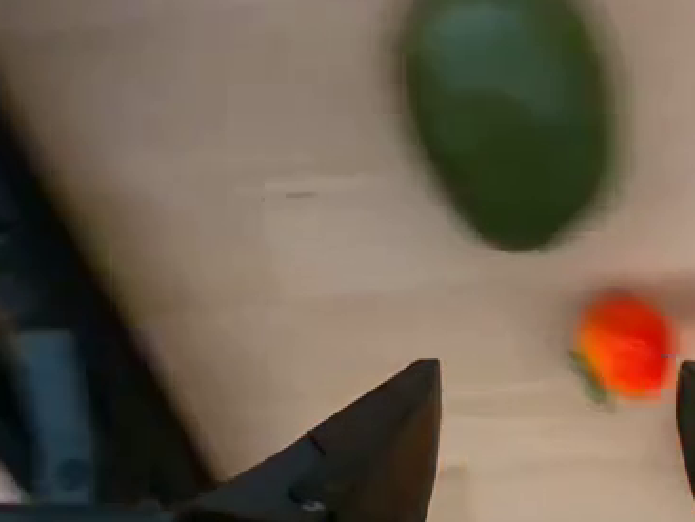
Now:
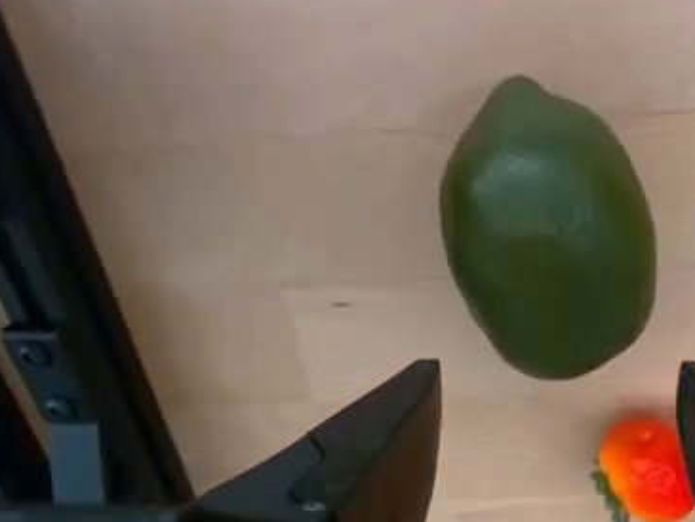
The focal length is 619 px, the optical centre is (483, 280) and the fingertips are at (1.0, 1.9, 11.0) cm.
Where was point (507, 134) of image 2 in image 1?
out of view
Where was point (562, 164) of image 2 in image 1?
[523, 25]
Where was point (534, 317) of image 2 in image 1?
[504, 181]
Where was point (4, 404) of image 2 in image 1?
out of view
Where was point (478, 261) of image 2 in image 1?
[441, 130]
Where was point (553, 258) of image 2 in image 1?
[518, 119]
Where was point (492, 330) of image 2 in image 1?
[460, 204]
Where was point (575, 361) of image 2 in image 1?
[545, 226]
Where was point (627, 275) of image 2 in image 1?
[589, 133]
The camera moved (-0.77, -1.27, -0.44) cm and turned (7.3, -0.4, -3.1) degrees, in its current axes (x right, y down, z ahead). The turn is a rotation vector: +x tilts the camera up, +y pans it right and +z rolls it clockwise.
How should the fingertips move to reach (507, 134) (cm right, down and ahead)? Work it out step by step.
Match in image 1: out of view, so can't triangulate
Estimated depth: about 13.6 cm
Right of the camera = (x - centre x) * depth / focal length = (507 - 483) * 13.6 / 619 = 0.5 cm
Down from the camera = (y - centre y) * depth / focal length = (134 - 280) * 13.6 / 619 = -3.2 cm
From the fingertips = (right, down, depth) - fingertips = (0.5, -3.2, 13.6) - (1.0, 1.9, 11.0) = (-0.5, -5.1, 2.6) cm
If I closed now, would that point be between the fingertips? no
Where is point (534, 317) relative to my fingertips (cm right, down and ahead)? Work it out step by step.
Match in image 1: (504, 181)
Lens distortion: small
With the camera's turn undone = (504, 181) rotated by (-7.3, 0.4, 3.1) degrees = (511, 262)
Shift in y = 262 - 317 = -55 px
Pixels from centre = 262 - 280 = -18 px
Depth = (focal length * move down - pixels from centre * move ahead) / shift = (619 * (-1.27) - (-18) * (-0.44)) / (-55) = (-786.13 - 7.92) / (-55) = -794.05 / (-55) = 14.4 cm
Right of the camera = (x - centre x) * depth / focal length = (534 - 483) * 14.4 / 619 = 1.2 cm
Down from the camera = (y - centre y) * depth / focal length = (317 - 280) * 14.4 / 619 = 0.9 cm
From the fingertips = (right, down, depth) - fingertips = (1.2, 0.9, 14.4) - (1.0, 1.9, 11.0) = (0.2, -1.0, 3.4) cm
If I closed now, would that point be between the fingertips? no
